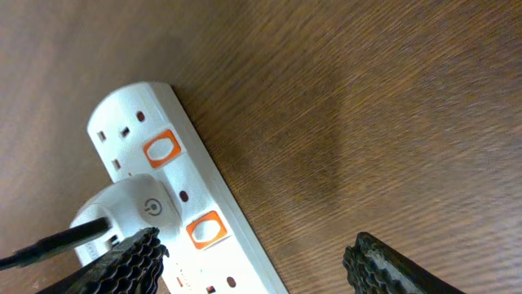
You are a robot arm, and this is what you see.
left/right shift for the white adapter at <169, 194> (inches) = left by 2.1
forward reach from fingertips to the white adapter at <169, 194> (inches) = 2.2
